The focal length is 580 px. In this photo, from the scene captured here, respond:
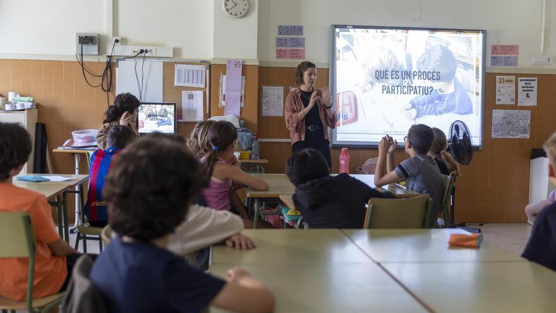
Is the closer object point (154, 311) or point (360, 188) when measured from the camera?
point (154, 311)

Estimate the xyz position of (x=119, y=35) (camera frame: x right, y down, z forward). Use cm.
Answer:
(-164, -125, 605)

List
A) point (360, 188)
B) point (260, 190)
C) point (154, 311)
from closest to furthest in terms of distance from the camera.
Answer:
point (154, 311)
point (360, 188)
point (260, 190)

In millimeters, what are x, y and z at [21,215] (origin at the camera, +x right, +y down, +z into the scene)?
(-925, 214, 2107)

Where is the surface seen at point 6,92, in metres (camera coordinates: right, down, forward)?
(-2.77, -0.66, 5.95)

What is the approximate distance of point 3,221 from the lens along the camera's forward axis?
212 centimetres

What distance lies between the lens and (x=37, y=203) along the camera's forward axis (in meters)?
2.22

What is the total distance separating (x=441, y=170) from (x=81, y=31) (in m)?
3.86

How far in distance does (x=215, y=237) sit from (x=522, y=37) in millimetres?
5714

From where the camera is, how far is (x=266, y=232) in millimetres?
2123

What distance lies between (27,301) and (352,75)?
4.67 meters

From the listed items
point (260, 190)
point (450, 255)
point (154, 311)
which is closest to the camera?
point (154, 311)

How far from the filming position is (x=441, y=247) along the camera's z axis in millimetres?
1995

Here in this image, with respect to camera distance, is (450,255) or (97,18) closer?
(450,255)

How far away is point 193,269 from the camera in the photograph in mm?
1252

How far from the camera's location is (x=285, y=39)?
6238mm

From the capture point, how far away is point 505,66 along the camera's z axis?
6.51m

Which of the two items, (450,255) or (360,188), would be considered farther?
(360,188)

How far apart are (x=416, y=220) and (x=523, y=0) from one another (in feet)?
15.8

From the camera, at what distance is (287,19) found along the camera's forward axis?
625 cm

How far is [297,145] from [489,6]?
283 centimetres

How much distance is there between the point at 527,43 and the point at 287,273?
19.2 ft

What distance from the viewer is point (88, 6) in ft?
19.8
